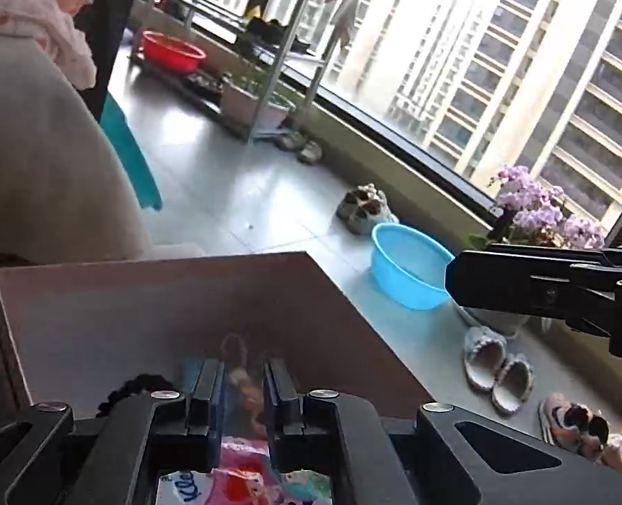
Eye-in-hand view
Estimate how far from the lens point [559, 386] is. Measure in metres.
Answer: Estimated at 1.554 metres.
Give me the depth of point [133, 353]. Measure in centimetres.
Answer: The depth is 28.5 centimetres.
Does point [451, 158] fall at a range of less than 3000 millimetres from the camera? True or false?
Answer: True
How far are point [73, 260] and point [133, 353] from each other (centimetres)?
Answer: It comes to 6.6 centimetres.
